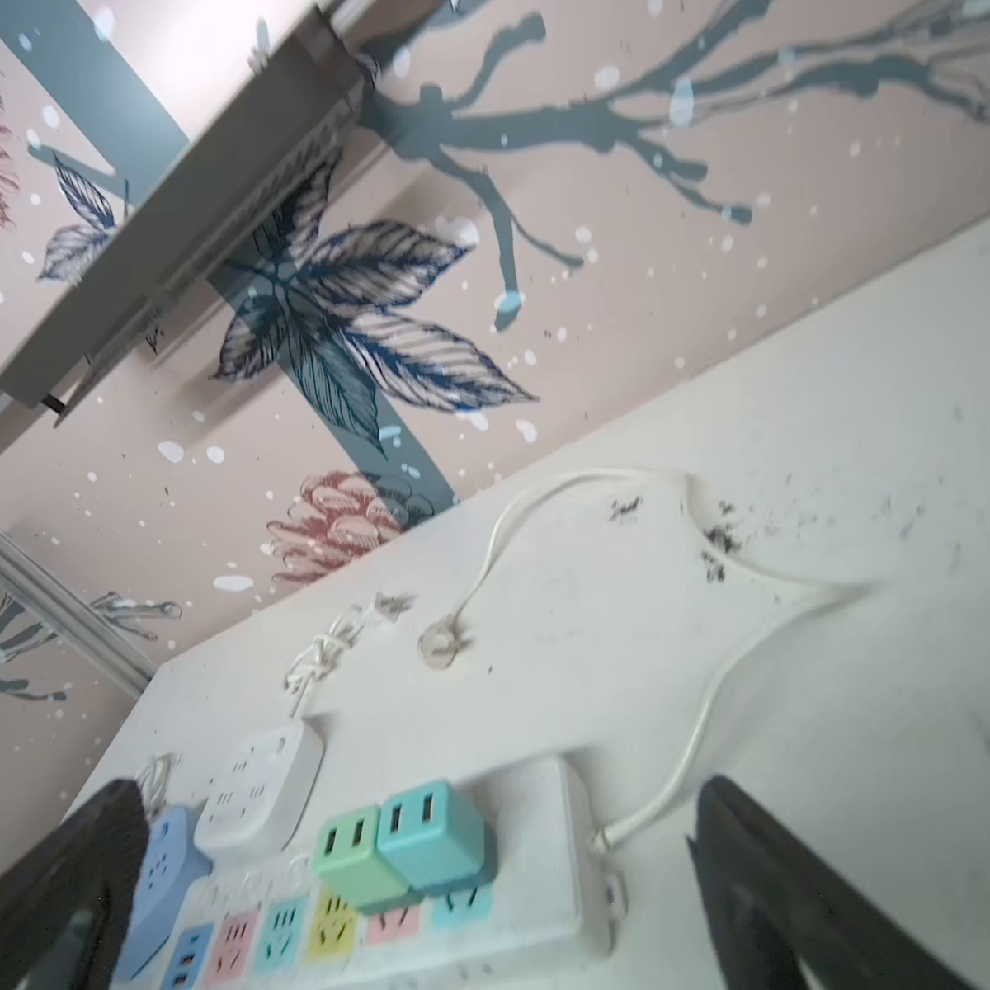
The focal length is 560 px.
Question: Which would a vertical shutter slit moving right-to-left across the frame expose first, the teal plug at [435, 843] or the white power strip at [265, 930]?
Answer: the teal plug

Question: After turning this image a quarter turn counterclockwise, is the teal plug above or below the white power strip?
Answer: above

